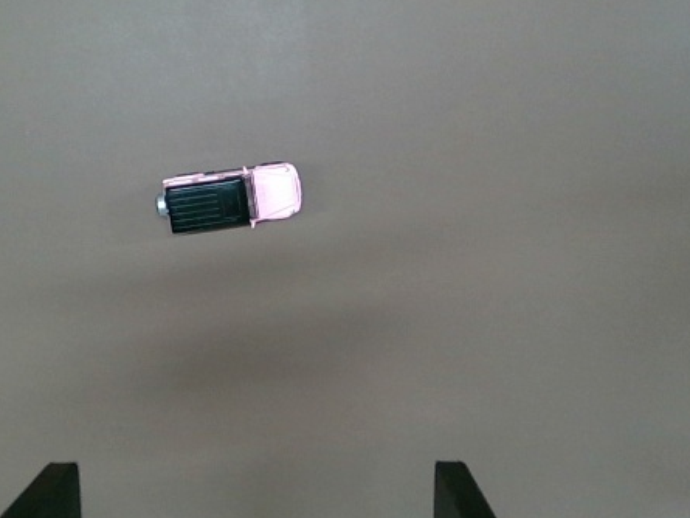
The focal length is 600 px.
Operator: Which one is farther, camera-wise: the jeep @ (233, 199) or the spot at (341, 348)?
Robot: The spot at (341, 348).
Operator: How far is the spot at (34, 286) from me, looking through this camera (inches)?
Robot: 22.1 inches.
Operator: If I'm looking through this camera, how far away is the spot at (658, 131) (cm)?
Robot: 62.9 centimetres.
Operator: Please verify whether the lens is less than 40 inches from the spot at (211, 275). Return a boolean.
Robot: True
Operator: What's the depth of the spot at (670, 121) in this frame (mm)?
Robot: 629 millimetres.
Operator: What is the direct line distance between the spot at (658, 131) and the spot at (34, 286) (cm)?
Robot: 64.0 centimetres.
